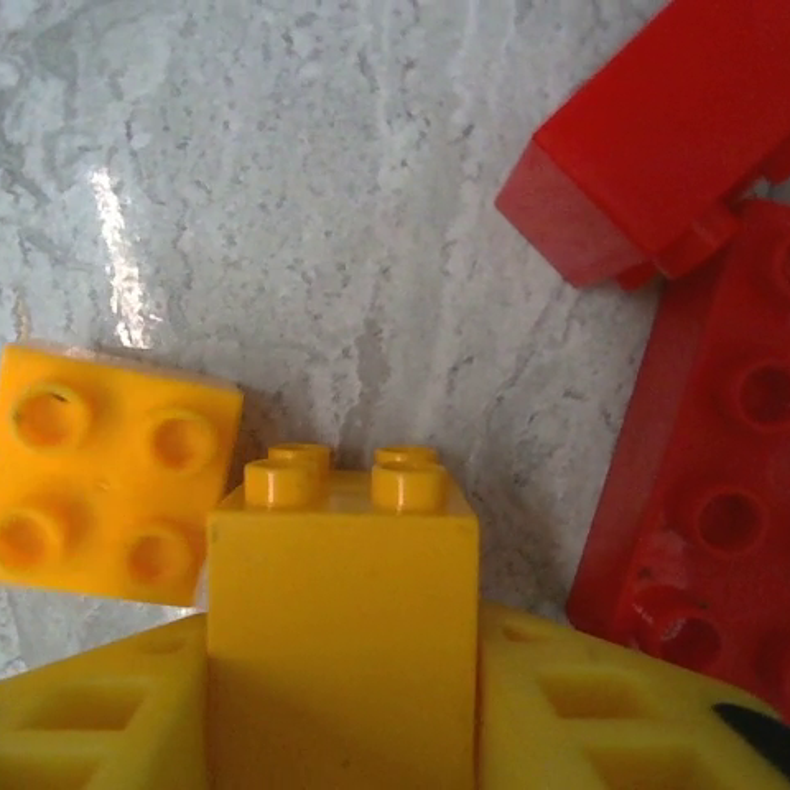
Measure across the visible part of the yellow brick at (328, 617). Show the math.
Physical size ≈ 3.2 cm
Edges: (208, 617), (478, 617)
Size in the image = 478 − 208 = 270 px
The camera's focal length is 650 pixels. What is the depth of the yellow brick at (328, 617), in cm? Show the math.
Depth = focal length × physical size / size in the image = 650 × 3.2 / 270 = 7.7 cm
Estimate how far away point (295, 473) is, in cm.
8.1
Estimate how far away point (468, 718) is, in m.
0.08
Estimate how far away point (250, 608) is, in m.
0.08
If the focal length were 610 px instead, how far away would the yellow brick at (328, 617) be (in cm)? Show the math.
Depth = focal length × physical size / size in the image = 610 × 3.2 / 270 = 7.2 cm
